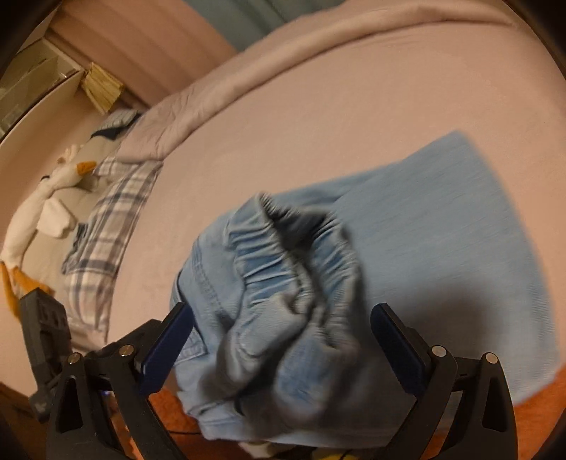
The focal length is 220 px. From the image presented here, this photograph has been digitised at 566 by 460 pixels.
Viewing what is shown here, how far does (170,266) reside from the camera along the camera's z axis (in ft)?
0.986

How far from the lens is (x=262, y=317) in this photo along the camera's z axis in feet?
0.383

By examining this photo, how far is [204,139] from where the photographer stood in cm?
54.2

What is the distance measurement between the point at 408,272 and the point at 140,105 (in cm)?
185.1

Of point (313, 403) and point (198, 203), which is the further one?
point (198, 203)

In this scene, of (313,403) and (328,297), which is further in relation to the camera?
(328,297)

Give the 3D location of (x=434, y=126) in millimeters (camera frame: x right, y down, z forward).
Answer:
(143, -110, 148)

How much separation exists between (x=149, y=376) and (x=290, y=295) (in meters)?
0.084

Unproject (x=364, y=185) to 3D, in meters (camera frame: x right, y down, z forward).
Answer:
(0.065, -0.045, 0.160)

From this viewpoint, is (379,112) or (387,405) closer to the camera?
(387,405)

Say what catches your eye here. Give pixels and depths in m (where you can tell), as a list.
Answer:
- pants (290,283): 0.125 m
- white stuffed goose (46,198)

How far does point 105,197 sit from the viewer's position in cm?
60.1

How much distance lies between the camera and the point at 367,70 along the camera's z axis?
10.15 inches

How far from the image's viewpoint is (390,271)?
125mm

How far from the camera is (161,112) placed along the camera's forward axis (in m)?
0.835

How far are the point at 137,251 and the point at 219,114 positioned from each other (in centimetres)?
48.2

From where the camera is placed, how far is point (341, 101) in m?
0.251

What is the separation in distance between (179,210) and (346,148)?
32.2 centimetres
